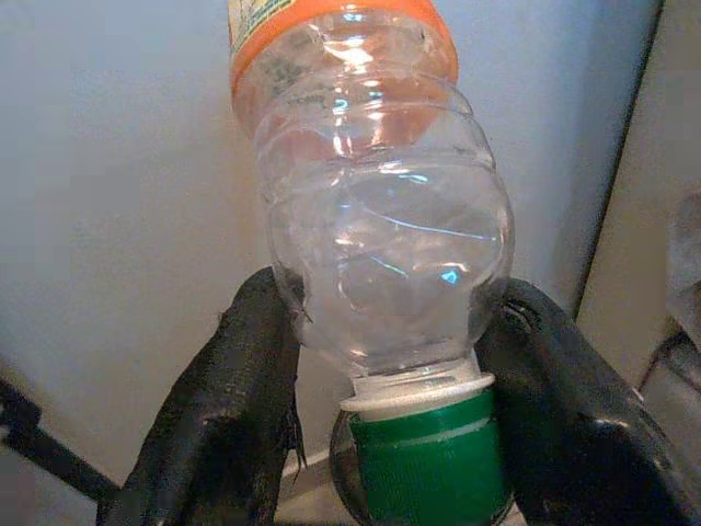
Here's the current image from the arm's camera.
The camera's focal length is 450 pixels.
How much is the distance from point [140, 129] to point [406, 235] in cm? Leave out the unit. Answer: 40.6
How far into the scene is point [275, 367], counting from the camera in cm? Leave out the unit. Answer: 7.1
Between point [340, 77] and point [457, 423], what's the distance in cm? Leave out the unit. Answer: 7.3
